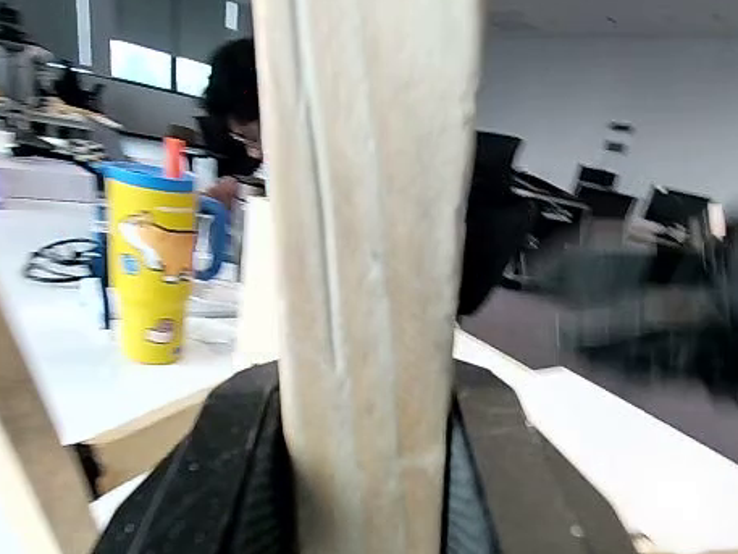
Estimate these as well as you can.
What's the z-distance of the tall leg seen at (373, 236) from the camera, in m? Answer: 0.062 m
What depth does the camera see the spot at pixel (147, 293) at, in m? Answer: 0.524 m
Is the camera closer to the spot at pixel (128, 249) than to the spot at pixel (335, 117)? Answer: No
